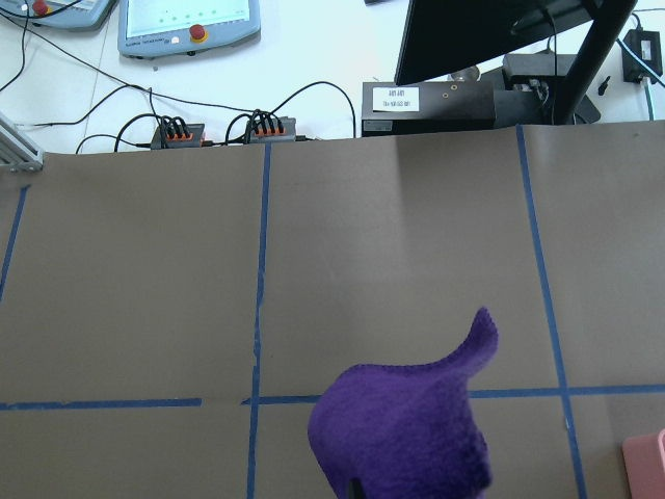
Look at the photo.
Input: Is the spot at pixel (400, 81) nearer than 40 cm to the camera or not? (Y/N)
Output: N
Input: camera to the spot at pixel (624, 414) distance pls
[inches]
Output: 24 in
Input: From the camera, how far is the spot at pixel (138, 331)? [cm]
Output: 68 cm
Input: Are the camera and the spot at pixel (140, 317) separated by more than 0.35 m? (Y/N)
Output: Y
